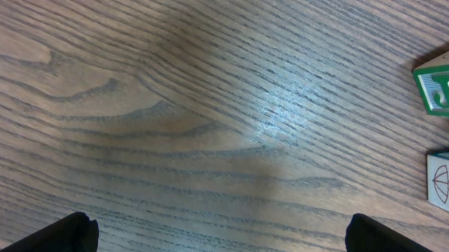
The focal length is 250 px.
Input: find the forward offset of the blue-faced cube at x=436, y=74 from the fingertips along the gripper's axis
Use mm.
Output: It's 58 millimetres.
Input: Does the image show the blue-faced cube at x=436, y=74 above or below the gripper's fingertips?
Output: The blue-faced cube at x=436, y=74 appears above the gripper's fingertips in the image.
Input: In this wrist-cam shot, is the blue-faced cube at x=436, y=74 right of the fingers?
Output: Yes
